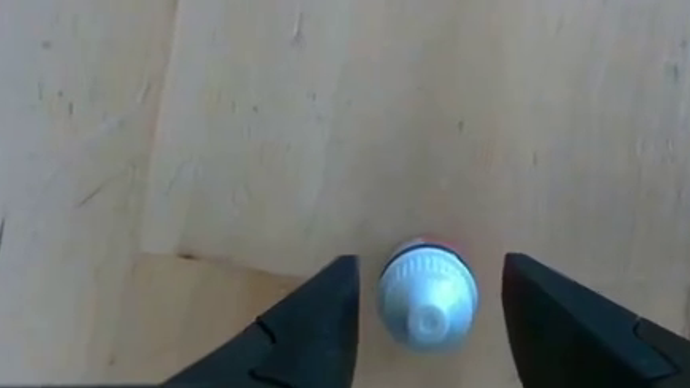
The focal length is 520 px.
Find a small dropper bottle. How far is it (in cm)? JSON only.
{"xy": [428, 294], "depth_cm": 9.7}
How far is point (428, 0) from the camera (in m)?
0.121
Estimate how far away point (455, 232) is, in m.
0.120
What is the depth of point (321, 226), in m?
0.121
